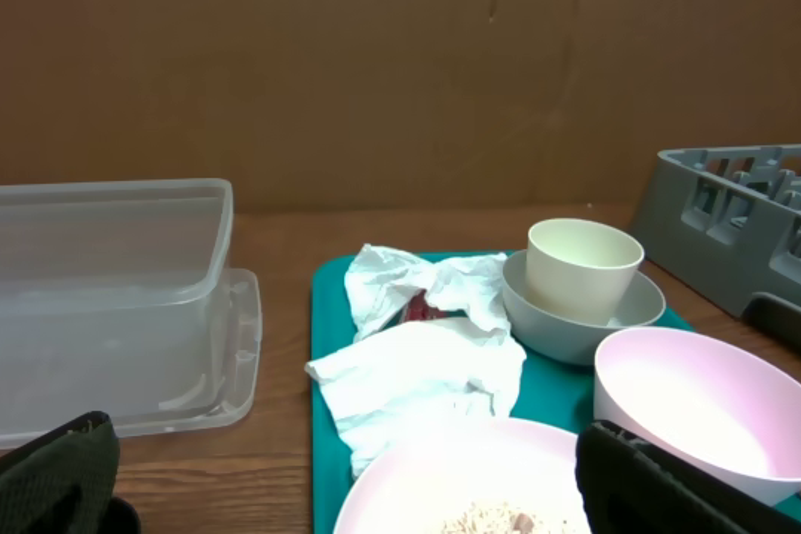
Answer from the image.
the red wrapper at x=422, y=309 horizontal side vs hand - right
TCP to the red wrapper at x=422, y=309 along tool axis - 0.267 meters
